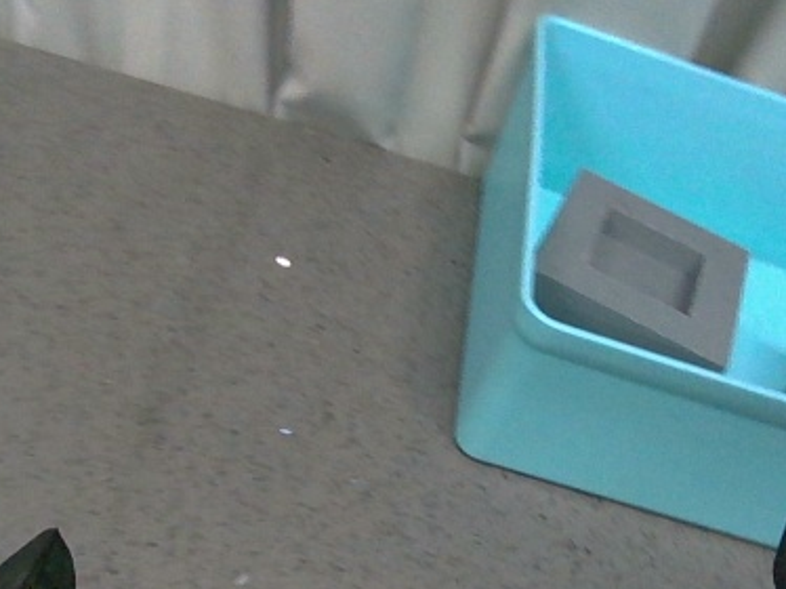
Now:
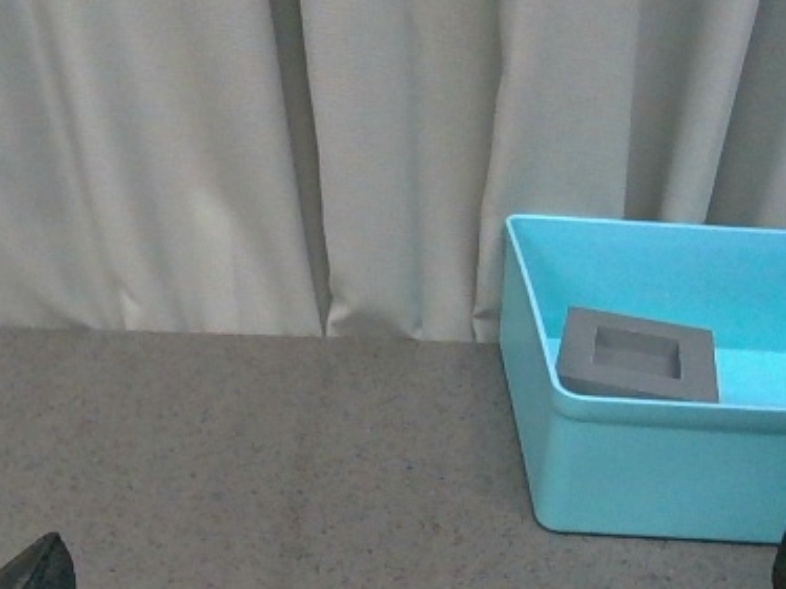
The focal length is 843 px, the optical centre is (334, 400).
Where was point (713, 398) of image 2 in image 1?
[720, 357]
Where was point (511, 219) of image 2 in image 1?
[545, 22]
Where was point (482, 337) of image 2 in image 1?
[465, 166]
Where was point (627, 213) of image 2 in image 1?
[695, 54]
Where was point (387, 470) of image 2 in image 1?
[292, 323]
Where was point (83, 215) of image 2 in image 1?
out of view
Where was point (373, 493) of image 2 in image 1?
[263, 351]
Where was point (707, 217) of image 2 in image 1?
out of view
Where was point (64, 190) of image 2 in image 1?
out of view
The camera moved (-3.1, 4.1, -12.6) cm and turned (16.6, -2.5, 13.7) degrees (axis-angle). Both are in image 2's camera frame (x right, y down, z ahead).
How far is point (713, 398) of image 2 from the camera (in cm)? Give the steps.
Same point in image 1: (720, 357)
Lens distortion: small
Without the rotation = (720, 357) rotated by (-16.6, 2.5, -13.7) degrees = (778, 505)
Shift in y = 505 − 398 = 107 px
Pixels from centre = 505 − 400 = 105 px
Depth = (focal length × move down − pixels from centre × move ahead) ÷ shift = (843 × 4.1 − 105 × (-12.6)) ÷ 107 = (3456.3 − (-1323)) ÷ 107 = 4779.3 ÷ 107 = 44.7 cm
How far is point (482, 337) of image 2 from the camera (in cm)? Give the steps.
Same point in image 1: (465, 166)
Lens distortion: small
Without the rotation = (465, 166) rotated by (-16.6, 2.5, -13.7) degrees = (468, 386)
Shift in y = 386 − 337 = 49 px
Pixels from centre = 386 − 400 = -14 px
Depth = (focal length × move down − pixels from centre × move ahead) ÷ shift = (843 × 4.1 − (-14) × (-12.6)) ÷ 49 = (3456.3 − 176.4) ÷ 49 = 3279.9 ÷ 49 = 66.9 cm
